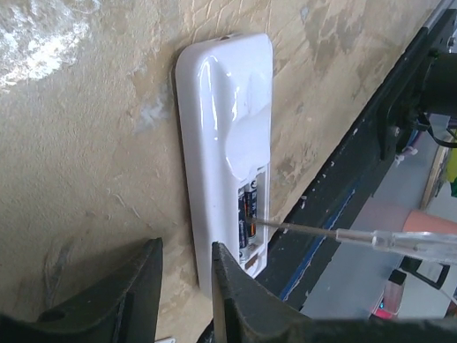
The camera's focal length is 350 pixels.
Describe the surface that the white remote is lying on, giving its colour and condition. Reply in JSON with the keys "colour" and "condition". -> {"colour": "tan", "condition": "worn and stained"}
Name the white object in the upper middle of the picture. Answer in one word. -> Remote
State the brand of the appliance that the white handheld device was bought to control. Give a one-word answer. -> Unknown
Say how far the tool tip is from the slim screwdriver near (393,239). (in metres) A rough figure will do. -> about 0.09 meters
